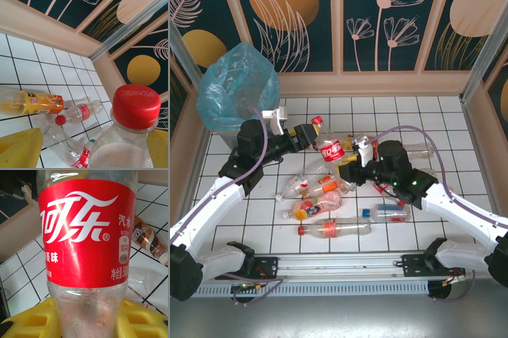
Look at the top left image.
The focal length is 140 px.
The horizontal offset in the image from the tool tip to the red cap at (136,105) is 2.4 cm right.
